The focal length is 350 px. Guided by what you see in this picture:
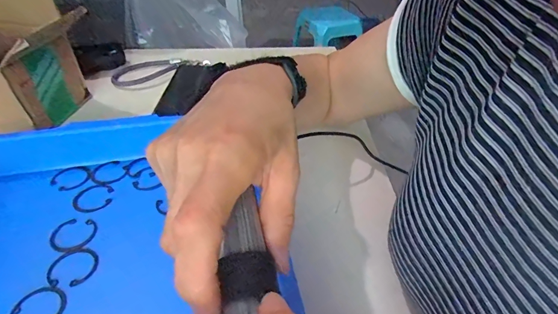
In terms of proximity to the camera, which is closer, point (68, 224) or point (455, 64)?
point (455, 64)

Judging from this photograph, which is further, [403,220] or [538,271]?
[403,220]

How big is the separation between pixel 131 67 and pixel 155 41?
3.91 inches

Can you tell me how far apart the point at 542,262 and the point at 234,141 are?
150 mm

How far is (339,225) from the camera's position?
1.089ft

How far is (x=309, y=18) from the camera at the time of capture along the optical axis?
180.2 centimetres

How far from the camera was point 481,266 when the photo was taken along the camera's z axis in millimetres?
176

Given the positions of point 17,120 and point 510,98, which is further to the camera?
point 17,120

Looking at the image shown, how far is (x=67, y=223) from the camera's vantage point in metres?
0.329

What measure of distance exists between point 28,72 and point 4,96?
0.122 ft

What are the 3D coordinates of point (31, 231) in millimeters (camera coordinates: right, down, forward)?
(-230, 71, 342)

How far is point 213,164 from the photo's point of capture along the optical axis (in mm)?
160

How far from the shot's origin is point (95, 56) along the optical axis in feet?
1.857

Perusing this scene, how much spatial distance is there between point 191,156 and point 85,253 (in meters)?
0.194

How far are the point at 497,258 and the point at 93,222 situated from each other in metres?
0.323

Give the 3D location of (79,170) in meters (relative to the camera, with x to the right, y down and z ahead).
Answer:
(-0.212, 0.016, 0.390)

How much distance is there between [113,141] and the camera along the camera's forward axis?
384 mm

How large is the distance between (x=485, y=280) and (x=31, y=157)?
41.4 centimetres

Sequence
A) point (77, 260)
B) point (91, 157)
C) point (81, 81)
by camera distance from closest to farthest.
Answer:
point (77, 260) → point (91, 157) → point (81, 81)

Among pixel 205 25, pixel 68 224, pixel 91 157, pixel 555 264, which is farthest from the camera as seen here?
pixel 205 25

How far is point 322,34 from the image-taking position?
1.684 m

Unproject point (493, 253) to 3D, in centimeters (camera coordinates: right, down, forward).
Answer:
(11.1, 5.0, 17.0)

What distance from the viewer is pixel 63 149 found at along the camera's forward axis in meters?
0.378
